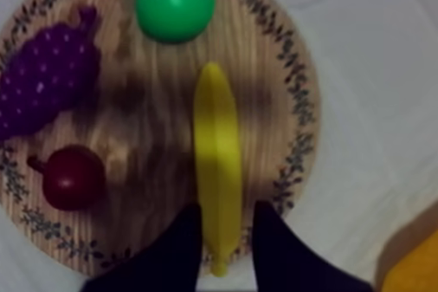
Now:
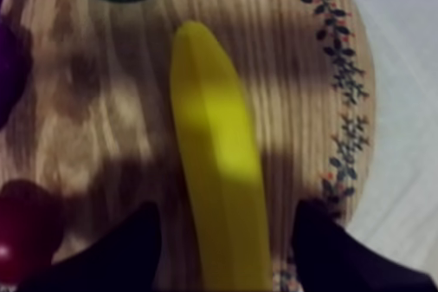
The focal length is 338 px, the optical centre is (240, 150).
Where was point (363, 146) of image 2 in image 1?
[309, 151]
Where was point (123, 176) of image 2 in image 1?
[152, 152]
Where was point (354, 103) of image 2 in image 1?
[305, 124]
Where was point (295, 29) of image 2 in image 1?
[271, 76]
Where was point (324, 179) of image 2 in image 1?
[281, 170]
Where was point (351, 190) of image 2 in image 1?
[299, 179]
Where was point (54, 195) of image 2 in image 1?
[102, 157]
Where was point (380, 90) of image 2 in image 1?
[325, 120]
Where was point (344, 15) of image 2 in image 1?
[304, 68]
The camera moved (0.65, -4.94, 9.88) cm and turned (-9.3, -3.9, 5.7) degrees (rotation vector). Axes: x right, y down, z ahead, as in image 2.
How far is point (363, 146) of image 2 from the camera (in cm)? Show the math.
Match in image 1: (309, 151)
Lens distortion: too large to triangulate
Depth ≈ 18.6 cm
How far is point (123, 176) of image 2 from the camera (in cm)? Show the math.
Match in image 1: (152, 152)
Lens distortion: too large to triangulate
Depth ≈ 17.0 cm
